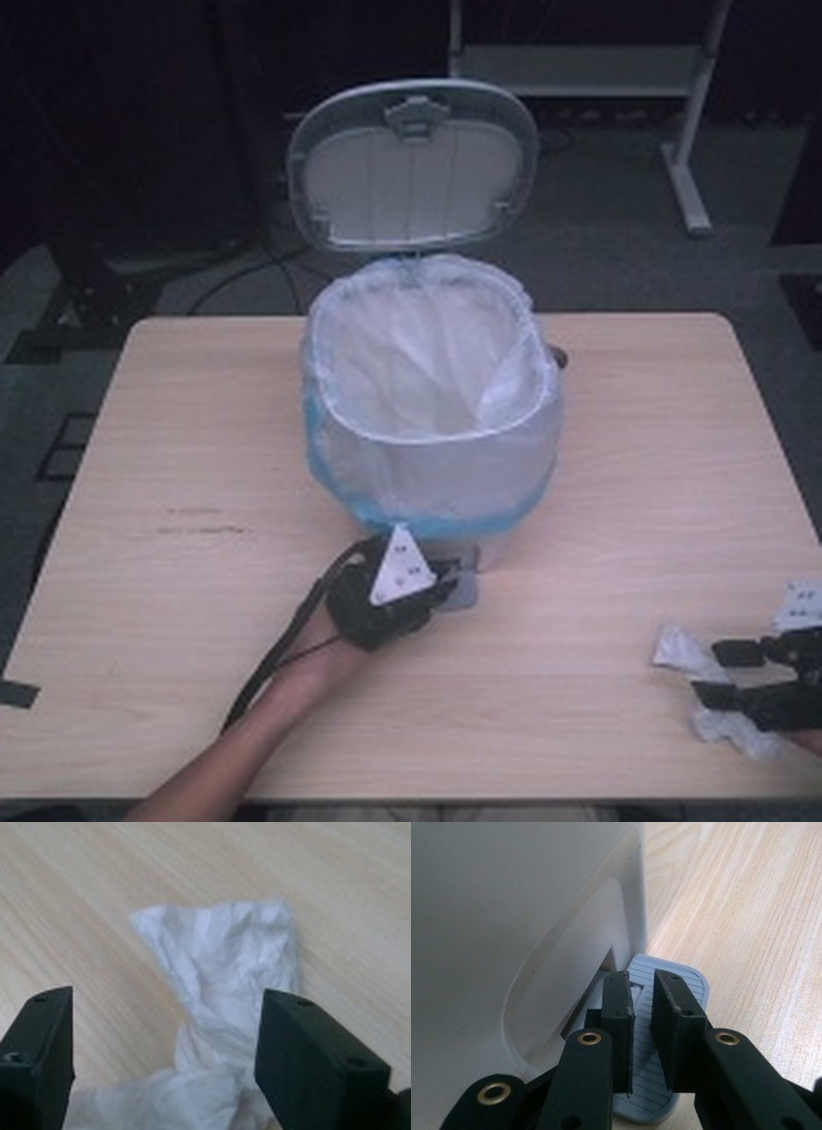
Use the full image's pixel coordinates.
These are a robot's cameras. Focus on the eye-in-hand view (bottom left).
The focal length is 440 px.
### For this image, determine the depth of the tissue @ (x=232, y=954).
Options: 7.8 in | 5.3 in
5.3 in

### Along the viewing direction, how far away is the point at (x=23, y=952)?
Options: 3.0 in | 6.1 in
6.1 in

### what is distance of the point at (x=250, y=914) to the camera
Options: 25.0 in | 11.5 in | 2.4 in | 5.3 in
5.3 in

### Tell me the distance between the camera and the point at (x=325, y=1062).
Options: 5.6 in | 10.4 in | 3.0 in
3.0 in

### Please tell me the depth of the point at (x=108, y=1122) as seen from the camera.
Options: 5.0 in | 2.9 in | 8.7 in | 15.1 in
5.0 in

